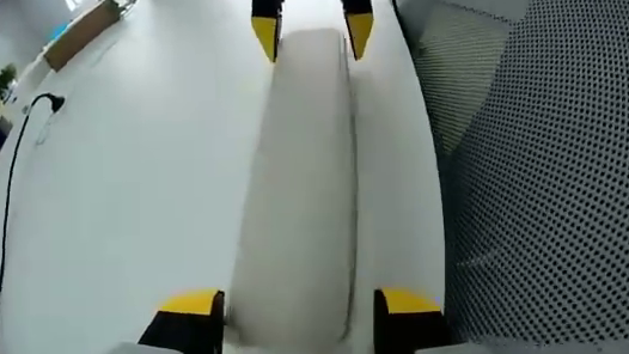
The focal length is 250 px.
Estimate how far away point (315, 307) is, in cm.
9.7
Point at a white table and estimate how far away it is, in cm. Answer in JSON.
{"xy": [136, 184], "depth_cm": 17.6}
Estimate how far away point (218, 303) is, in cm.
9.2
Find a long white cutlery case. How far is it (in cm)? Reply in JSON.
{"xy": [298, 172], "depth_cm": 13.0}
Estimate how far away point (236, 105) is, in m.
0.203
